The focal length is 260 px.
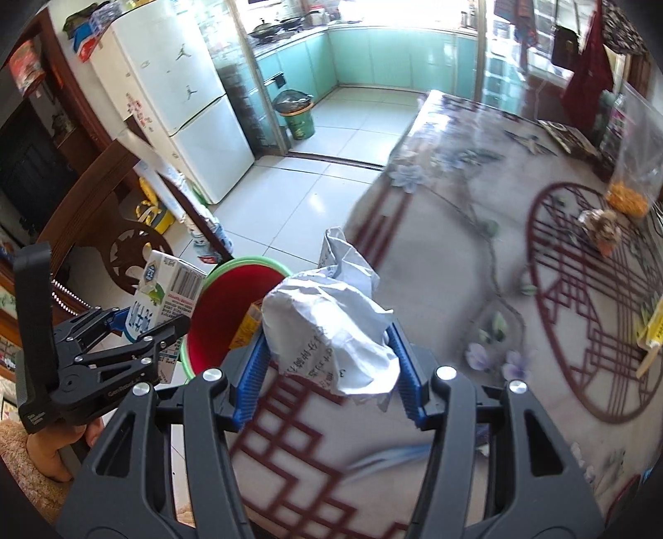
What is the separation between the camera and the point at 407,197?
0.341m

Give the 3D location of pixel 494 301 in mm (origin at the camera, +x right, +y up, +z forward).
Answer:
(184, -46, 241)

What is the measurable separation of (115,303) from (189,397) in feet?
6.550

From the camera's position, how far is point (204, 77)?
1083 mm

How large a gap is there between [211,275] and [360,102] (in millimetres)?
2298

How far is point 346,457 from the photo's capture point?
0.188 m

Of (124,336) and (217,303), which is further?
(217,303)

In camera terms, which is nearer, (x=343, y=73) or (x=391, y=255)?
(x=391, y=255)

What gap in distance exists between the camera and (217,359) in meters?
0.442

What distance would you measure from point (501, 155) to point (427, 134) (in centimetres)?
14.9

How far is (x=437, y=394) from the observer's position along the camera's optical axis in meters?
0.068

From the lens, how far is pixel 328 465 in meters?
0.185

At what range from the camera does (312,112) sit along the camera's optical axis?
2096 millimetres

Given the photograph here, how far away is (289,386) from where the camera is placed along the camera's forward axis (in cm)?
23.6

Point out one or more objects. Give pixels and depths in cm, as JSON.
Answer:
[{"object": "worktop", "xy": [456, 257], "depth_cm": 27.9}, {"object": "carton", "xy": [166, 299], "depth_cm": 16.9}]

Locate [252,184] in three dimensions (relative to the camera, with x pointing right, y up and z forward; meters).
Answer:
(-0.531, 0.513, 1.636)

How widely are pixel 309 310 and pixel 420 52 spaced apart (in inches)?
104.03

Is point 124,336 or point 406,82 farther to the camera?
point 406,82
